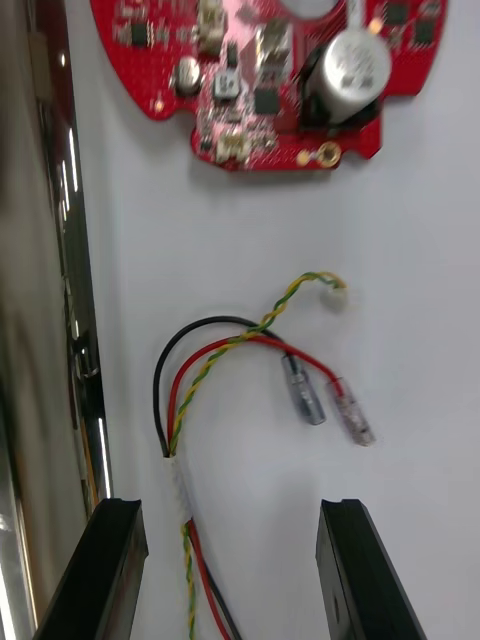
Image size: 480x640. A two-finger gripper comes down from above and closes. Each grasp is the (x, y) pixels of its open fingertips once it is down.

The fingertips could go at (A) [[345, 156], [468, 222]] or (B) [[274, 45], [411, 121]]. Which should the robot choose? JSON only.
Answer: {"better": "B", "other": "misses"}

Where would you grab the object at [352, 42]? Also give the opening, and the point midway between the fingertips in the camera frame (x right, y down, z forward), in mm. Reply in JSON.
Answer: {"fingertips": [[341, 167], [348, 2]], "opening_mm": 38, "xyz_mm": [28, -58, 98]}

